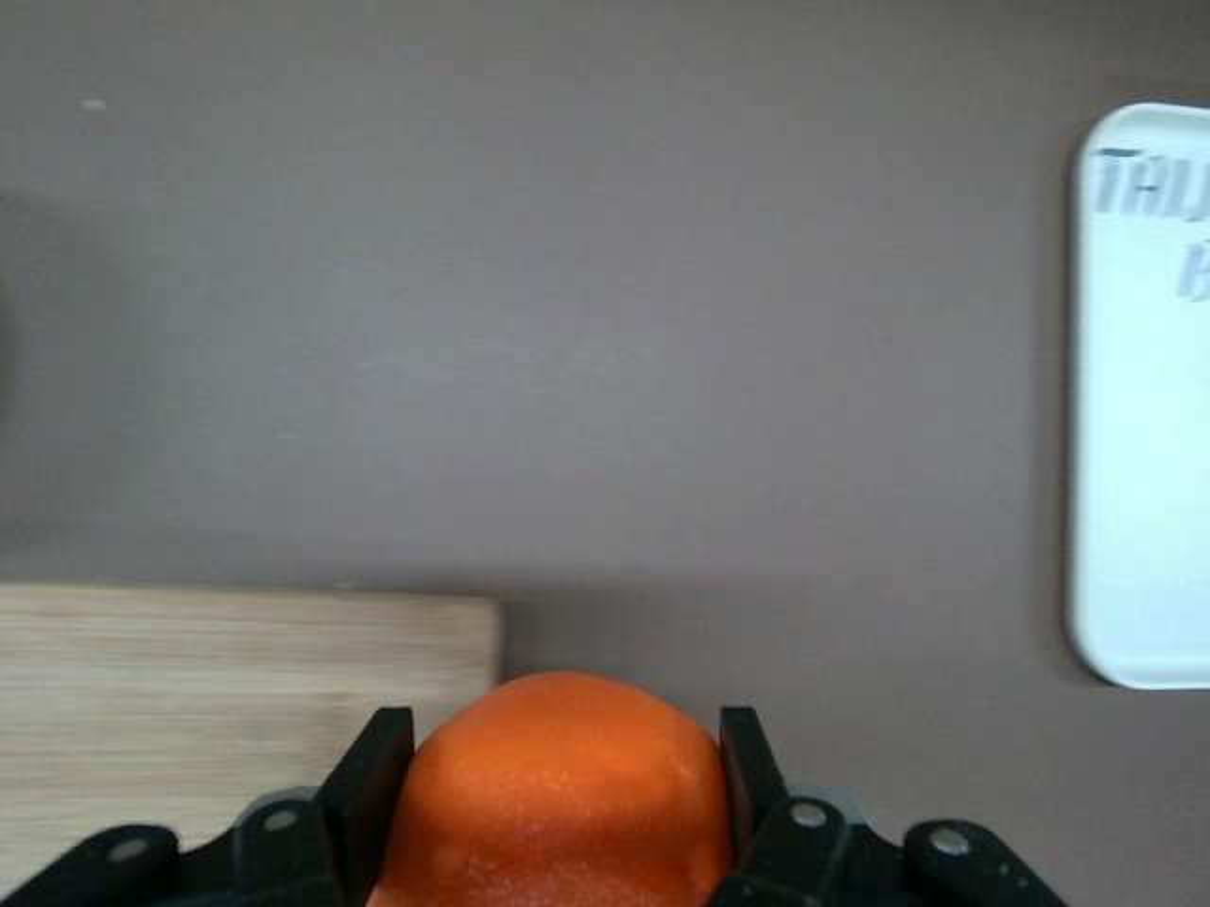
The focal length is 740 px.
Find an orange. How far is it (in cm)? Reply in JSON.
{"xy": [570, 792], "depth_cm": 12.7}
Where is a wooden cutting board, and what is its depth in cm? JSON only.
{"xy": [161, 707], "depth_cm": 25.9}
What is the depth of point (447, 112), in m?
0.293
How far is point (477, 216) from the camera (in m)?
0.294
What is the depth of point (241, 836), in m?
0.107
